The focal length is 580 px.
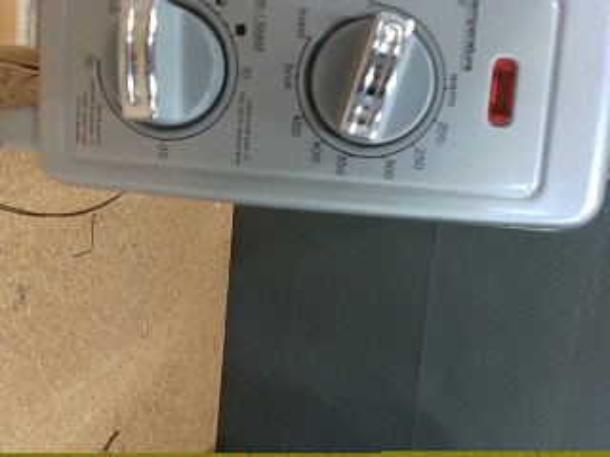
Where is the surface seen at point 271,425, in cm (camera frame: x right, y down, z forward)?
(-4.2, 19.8, 58.0)

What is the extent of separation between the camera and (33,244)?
0.979ft

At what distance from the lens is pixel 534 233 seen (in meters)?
0.494

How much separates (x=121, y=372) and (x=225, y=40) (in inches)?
11.49

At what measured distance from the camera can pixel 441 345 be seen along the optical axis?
525mm

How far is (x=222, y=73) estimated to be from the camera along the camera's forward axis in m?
0.174

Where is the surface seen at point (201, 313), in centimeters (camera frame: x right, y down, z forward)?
(-10.0, 7.7, 51.8)

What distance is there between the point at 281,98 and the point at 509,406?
43.6cm

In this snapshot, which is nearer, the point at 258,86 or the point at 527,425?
the point at 258,86

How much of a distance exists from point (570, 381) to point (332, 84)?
43.2 centimetres

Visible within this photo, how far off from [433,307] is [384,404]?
0.348 feet

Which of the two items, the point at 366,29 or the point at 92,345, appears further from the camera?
the point at 92,345

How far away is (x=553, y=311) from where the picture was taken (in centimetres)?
49.5

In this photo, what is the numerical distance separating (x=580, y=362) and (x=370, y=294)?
18.5 cm

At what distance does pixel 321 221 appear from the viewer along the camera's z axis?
0.545 m

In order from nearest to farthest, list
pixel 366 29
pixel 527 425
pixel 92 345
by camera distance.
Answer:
pixel 366 29 → pixel 92 345 → pixel 527 425

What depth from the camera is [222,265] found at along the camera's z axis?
551 millimetres

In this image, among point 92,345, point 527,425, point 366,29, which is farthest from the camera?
point 527,425

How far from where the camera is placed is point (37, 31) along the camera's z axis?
0.613 feet

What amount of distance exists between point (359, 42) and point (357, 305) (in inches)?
15.71

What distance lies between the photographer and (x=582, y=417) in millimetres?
502

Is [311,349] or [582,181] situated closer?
[582,181]

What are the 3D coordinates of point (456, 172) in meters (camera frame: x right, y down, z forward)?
(0.043, -0.016, 0.174)
